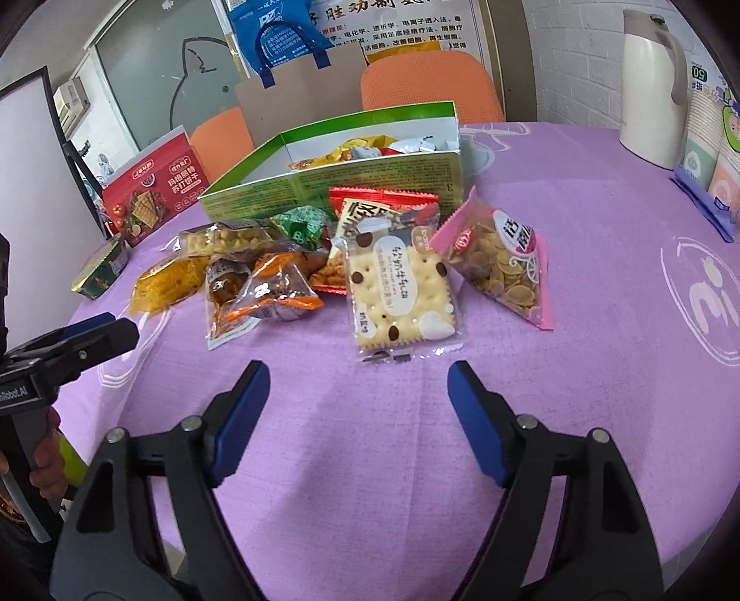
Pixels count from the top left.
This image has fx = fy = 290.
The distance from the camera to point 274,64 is 25 in.
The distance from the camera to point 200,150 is 31 in.
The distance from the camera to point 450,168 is 7 in.
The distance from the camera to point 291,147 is 15 in.
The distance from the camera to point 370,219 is 6 in.
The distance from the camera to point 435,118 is 12 in.
